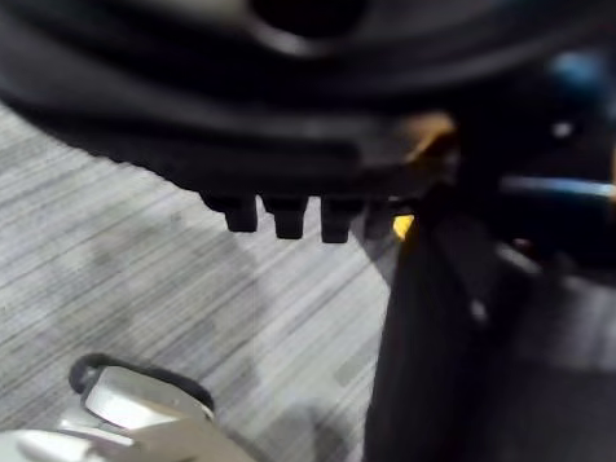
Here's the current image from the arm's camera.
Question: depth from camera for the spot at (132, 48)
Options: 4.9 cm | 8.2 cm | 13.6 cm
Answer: 4.9 cm

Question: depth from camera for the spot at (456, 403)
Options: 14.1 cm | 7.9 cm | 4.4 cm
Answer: 4.4 cm

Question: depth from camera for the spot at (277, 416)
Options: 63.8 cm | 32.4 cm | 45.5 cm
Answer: 63.8 cm

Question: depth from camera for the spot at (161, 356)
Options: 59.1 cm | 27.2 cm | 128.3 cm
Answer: 59.1 cm

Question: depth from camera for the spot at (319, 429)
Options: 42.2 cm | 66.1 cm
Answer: 66.1 cm

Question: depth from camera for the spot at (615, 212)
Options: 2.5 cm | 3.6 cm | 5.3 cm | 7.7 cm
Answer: 5.3 cm

